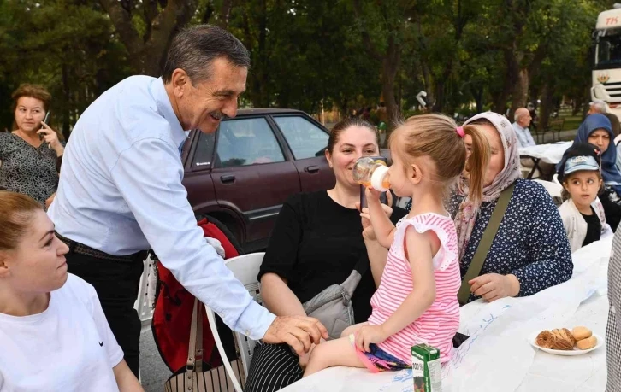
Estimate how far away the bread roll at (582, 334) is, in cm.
196.5
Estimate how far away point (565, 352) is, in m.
1.930
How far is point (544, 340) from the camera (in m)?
1.982
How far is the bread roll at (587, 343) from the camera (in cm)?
193.6
